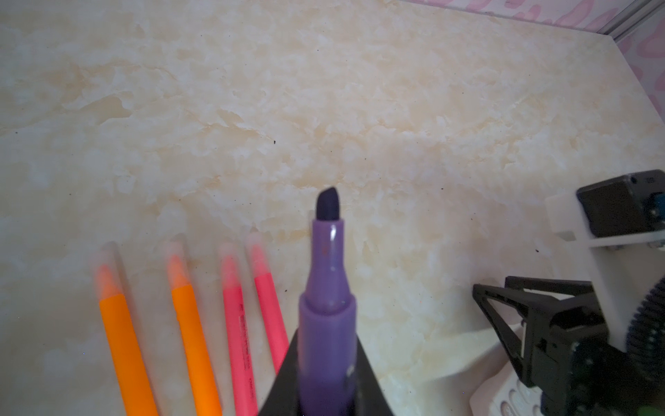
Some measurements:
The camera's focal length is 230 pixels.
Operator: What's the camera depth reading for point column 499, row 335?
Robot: 8.0 in
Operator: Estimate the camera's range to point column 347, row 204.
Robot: 9.7 in
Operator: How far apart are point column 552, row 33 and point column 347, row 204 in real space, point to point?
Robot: 21.1 in
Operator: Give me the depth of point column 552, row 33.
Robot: 17.1 in
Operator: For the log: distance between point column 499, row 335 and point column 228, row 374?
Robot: 9.1 in
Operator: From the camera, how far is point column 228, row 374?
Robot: 7.1 in
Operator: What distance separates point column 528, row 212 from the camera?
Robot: 11.4 in
